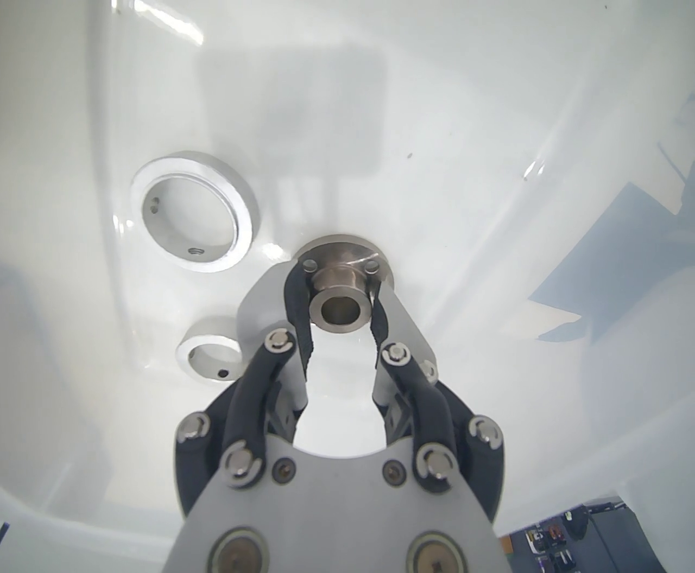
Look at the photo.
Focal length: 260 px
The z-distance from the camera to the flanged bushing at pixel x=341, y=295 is 0.12 m.
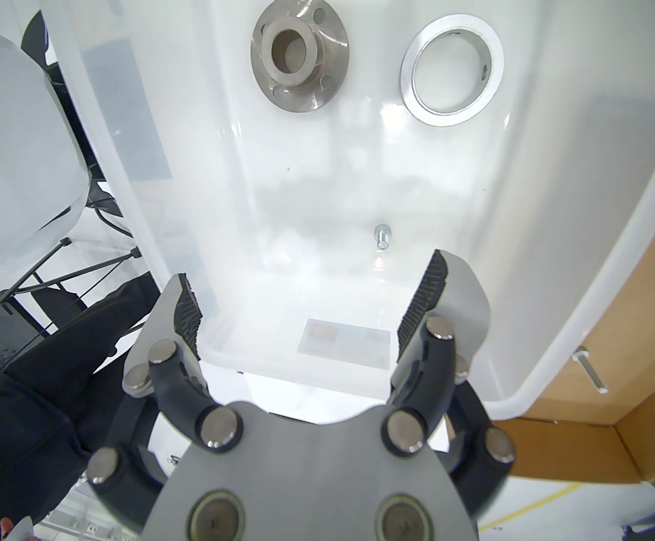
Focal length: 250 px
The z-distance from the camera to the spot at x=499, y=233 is 0.17 m.
